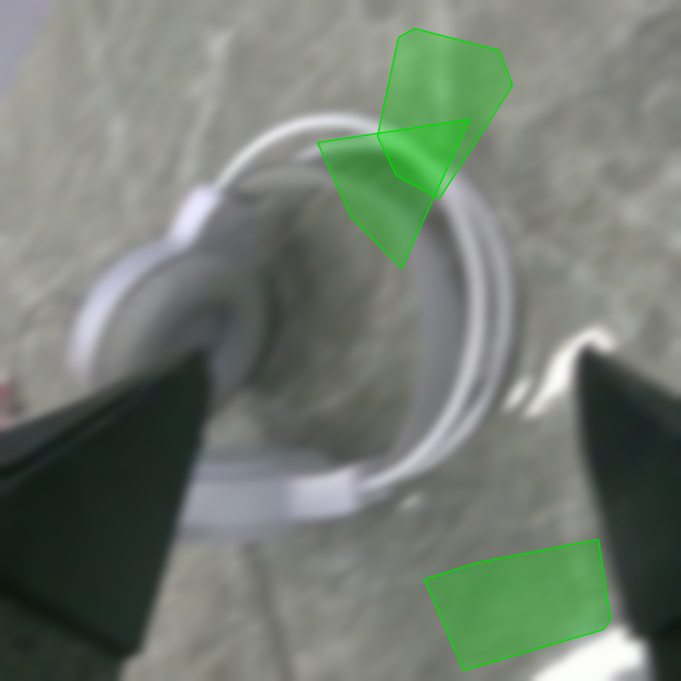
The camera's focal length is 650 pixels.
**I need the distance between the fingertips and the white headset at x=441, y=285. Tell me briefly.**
Estimated at 15.5 cm.

